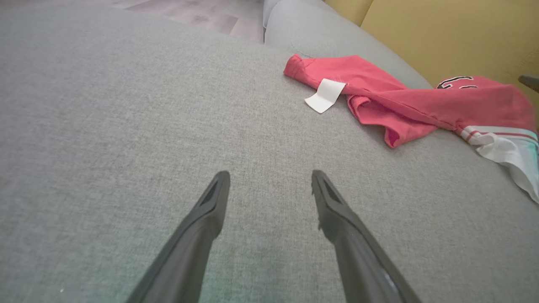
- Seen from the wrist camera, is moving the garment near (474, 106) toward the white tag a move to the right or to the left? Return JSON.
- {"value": "left"}
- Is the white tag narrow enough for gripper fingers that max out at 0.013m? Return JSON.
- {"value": false}
